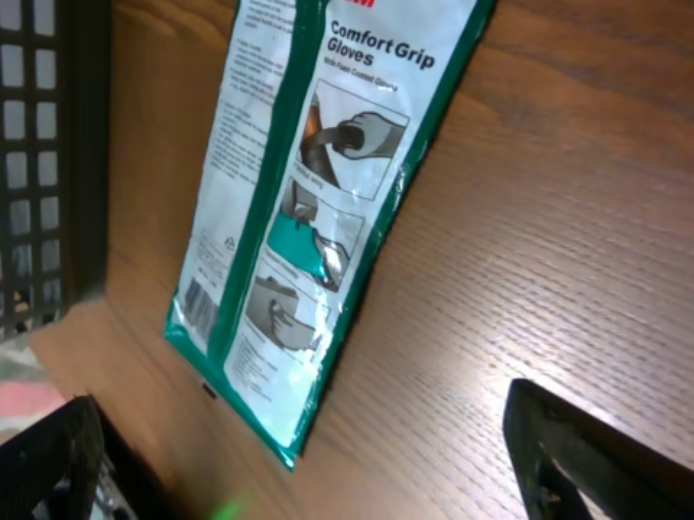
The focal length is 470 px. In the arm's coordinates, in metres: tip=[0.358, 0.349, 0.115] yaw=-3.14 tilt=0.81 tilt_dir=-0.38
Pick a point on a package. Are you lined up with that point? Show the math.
Package: pixel (344, 67)
Spot straight below the gripper: (515, 314)
Gap right in the picture ~ -0.069 m
Gap up in the picture ~ 0.099 m
Picture right, in the arm's axes = (cos(yaw), sin(yaw)) = (cos(-3.14), sin(-3.14)) = (-1.000, -0.002)
Picture up, in the arm's axes = (-sin(yaw), cos(yaw)) = (0.002, -1.000)
Move = gap right * picture right + gap up * picture up = -0.069 * (-1.000, -0.002) + 0.099 * (0.002, -1.000) = (0.069, -0.099) m
New position = tip + move = (0.358, 0.349) + (0.069, -0.099) = (0.427, 0.250) m
Length of the move = sqrt(0.069**2 + (-0.099)**2) = 0.121 m
Lined up (within 0.02 m)? 0.121 >= 0.02, so no
